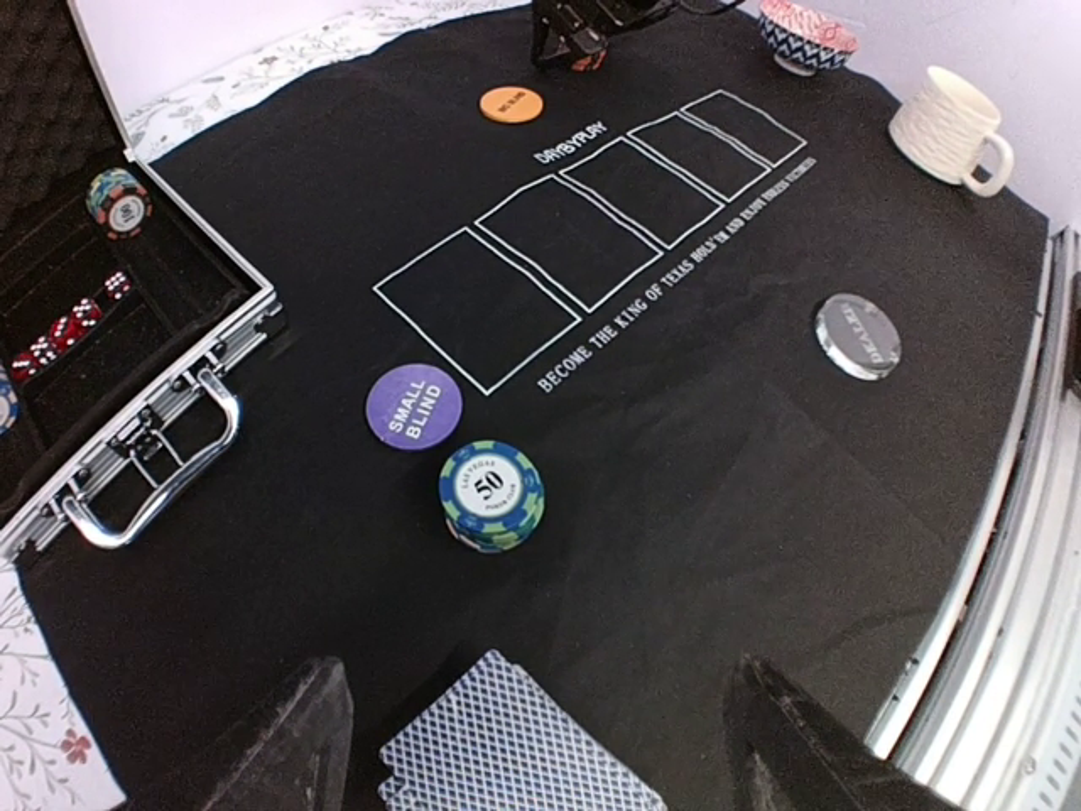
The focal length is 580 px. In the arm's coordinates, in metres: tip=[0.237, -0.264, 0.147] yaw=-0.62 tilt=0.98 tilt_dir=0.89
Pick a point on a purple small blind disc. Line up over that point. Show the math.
Purple small blind disc: at (414, 408)
Spot straight below the gripper: (508, 698)
Error right in the image ~ -0.048 m
Error up in the image ~ 0.132 m
Image right, in the arm's axes = (cos(yaw), sin(yaw)) = (cos(-0.62), sin(-0.62)) = (0.814, -0.581)
Image up, in the arm's axes = (-sin(yaw), cos(yaw)) = (0.581, 0.814)
Move = error right * image right + error up * image up = -0.048 * (0.814, -0.581) + 0.132 * (0.581, 0.814) = (0.038, 0.135) m
Goal = tip + move = (0.237, -0.264) + (0.038, 0.135) = (0.275, -0.129) m
Length of the move = sqrt(0.038**2 + 0.135**2) = 0.140 m
Lined up before moving (within 0.02 m)? 0.140 >= 0.02, so no
